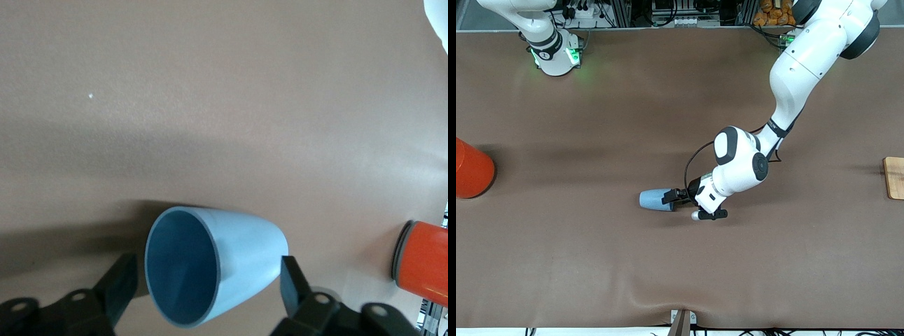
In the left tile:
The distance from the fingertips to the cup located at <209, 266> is 74 millimetres.
